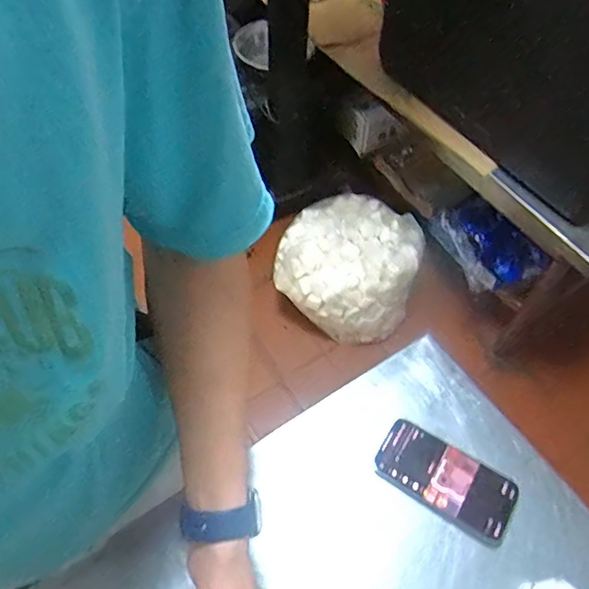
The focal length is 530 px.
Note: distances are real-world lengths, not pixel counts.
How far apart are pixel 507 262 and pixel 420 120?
42.8 cm

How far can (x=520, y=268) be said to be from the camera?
135.7 cm

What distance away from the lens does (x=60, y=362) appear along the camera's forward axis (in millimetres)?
266

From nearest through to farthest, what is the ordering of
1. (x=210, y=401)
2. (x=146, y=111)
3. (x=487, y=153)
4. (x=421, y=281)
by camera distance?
(x=146, y=111) < (x=210, y=401) < (x=487, y=153) < (x=421, y=281)

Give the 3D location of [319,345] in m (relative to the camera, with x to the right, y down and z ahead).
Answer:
(0.073, 0.149, 1.551)

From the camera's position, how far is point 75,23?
19.0 cm

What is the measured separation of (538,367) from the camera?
1.52 m

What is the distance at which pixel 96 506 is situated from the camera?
399mm

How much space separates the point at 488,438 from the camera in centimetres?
59.4

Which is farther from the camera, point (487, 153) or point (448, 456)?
point (487, 153)

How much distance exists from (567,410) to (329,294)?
2.591ft

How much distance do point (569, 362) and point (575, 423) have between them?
0.639 ft

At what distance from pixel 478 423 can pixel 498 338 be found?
3.339 feet

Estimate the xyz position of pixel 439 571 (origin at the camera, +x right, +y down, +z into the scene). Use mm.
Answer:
(143, 273, 524)

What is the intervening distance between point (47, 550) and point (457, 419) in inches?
16.82

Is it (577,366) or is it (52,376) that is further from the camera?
(577,366)

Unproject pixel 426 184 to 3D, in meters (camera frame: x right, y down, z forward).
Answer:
(0.381, -0.318, 1.538)

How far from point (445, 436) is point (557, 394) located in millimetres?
1132

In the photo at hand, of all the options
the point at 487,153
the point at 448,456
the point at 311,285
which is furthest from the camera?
the point at 311,285

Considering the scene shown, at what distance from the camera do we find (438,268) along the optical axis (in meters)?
1.60

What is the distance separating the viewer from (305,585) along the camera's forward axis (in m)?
0.52

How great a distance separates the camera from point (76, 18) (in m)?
0.19
